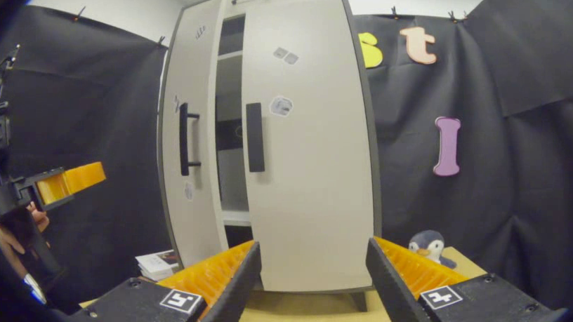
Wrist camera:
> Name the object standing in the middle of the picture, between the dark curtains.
A white cabinet
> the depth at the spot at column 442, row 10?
The distance from the camera to the spot at column 442, row 10 comes out to 74.4 centimeters.
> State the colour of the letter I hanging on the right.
Purple
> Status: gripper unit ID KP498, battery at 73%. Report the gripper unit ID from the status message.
KP498
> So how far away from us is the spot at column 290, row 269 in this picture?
The spot at column 290, row 269 has a depth from the camera of 47.4 centimeters.
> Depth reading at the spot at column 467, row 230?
The spot at column 467, row 230 has a depth from the camera of 79.5 centimeters.
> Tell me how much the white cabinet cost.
I can't tell the cabinet's price from a photo.
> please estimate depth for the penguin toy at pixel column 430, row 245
In camera coordinates, the penguin toy at pixel column 430, row 245 has a depth of 52.5 centimeters.
